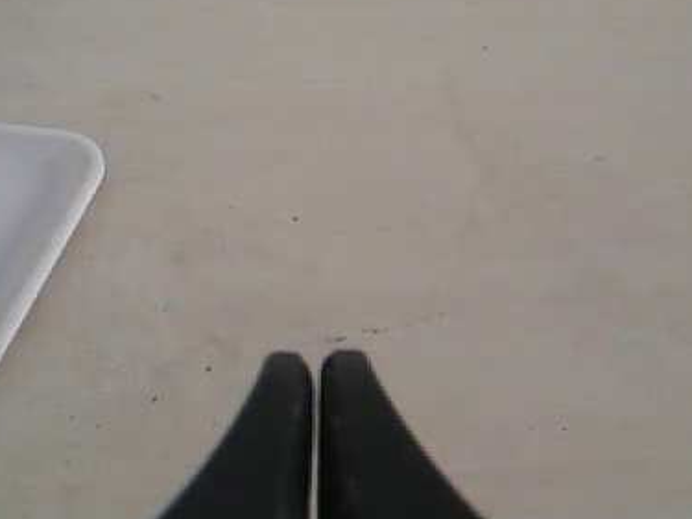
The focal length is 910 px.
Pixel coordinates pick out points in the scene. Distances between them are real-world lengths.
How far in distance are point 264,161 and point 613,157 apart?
0.550 ft

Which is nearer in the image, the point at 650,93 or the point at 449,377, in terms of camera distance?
the point at 449,377

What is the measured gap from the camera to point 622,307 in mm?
364

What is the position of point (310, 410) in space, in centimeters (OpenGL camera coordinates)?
(-0.4, -1.6, -10.0)

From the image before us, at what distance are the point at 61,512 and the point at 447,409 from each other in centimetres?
13.1

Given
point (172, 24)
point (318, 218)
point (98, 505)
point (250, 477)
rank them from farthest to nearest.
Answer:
point (172, 24) → point (318, 218) → point (98, 505) → point (250, 477)

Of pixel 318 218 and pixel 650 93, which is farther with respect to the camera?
pixel 650 93

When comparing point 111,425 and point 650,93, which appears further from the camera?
point 650,93

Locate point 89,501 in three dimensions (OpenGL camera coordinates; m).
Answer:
(-0.081, -0.075, -0.296)

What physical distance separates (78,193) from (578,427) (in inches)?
9.10

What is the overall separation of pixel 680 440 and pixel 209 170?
0.229 metres

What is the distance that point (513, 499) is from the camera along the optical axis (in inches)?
11.83

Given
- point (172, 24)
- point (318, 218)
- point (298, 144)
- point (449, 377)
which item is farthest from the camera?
point (172, 24)

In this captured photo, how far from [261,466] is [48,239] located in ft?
1.039

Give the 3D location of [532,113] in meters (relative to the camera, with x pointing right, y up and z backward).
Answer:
(0.096, 0.075, -0.466)

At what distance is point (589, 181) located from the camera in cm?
42.3

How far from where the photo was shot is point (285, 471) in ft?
0.287

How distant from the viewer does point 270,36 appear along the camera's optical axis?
522 mm

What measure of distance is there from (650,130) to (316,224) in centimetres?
18.3

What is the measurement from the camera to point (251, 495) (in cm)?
8.3

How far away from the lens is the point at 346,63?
500 mm

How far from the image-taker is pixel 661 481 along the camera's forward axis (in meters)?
0.307

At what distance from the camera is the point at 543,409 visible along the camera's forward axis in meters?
0.327
